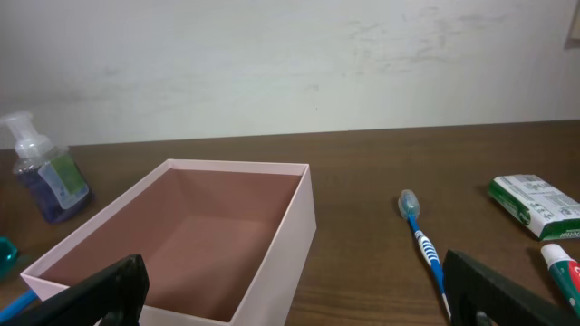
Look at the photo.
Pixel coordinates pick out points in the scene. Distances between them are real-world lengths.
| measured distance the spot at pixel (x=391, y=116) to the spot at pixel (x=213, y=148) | 15 inches |
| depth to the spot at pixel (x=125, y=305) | 3 inches |
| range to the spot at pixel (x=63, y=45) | 25 inches |
